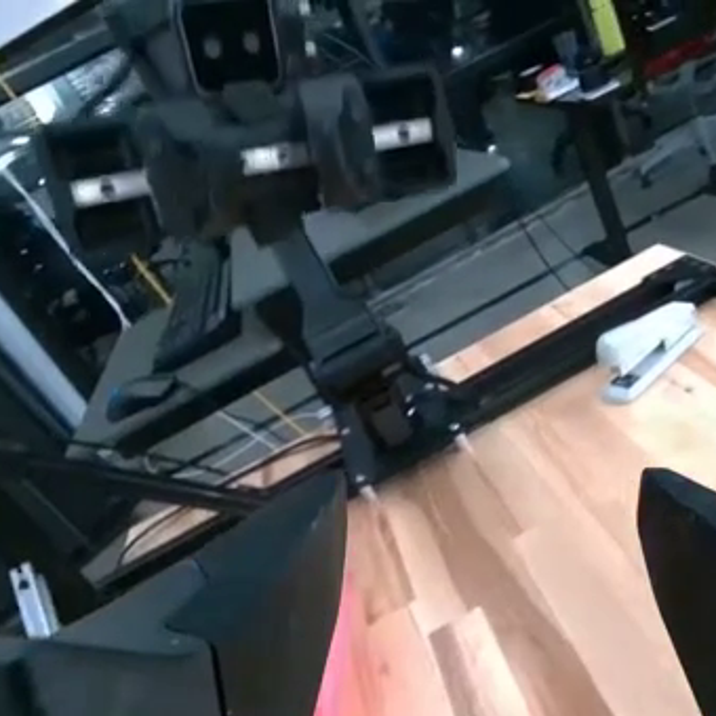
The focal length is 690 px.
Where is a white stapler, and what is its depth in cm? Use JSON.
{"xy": [655, 348], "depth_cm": 66.0}
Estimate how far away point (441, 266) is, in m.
3.726
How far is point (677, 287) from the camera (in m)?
0.737
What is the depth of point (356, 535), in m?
0.645
